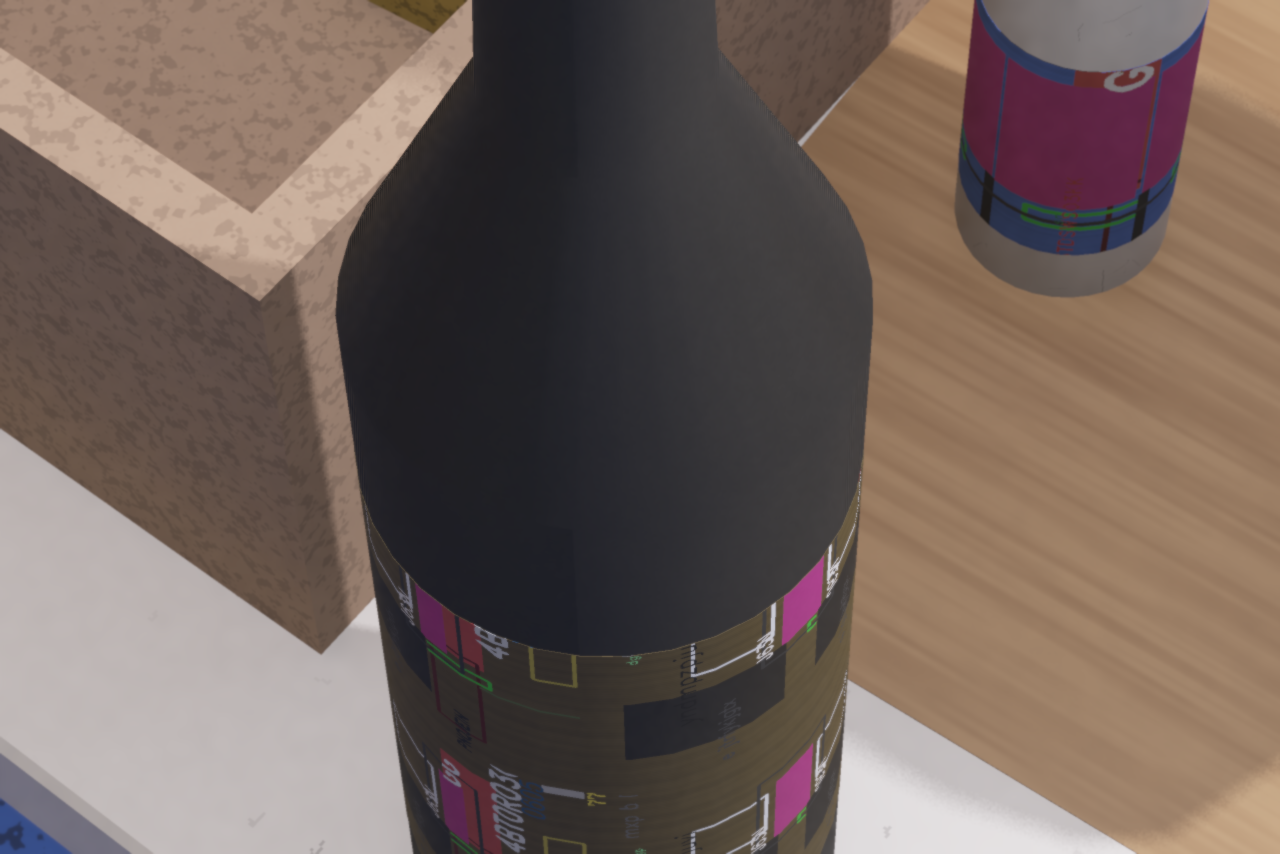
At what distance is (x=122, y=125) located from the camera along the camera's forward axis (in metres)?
0.78

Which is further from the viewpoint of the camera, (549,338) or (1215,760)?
(1215,760)

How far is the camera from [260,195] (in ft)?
2.52

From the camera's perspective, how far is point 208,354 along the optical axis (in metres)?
0.65

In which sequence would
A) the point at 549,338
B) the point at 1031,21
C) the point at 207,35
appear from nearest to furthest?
the point at 549,338 → the point at 1031,21 → the point at 207,35

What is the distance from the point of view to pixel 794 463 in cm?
52.1

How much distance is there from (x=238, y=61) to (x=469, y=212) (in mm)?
302

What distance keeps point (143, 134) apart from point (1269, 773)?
263 millimetres

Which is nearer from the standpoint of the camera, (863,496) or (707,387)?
(707,387)

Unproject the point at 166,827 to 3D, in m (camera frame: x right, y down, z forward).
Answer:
(-0.087, 0.074, 0.698)

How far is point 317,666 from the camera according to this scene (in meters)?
0.72

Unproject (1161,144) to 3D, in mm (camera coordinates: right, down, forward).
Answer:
(99, -54, 723)

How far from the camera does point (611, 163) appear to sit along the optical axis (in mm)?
481

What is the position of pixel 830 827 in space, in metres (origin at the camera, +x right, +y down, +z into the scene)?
(0.033, 0.069, 0.652)

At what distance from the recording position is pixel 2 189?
653mm

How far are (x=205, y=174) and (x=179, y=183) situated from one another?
0.15 metres

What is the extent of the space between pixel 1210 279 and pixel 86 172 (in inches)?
9.62

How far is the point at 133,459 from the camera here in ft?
2.32

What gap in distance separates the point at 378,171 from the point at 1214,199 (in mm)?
214

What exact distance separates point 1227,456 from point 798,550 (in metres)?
0.21

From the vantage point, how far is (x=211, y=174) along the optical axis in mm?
773

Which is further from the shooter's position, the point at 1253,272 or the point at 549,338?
the point at 1253,272

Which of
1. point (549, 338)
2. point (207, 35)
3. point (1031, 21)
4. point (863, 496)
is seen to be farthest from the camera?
point (207, 35)
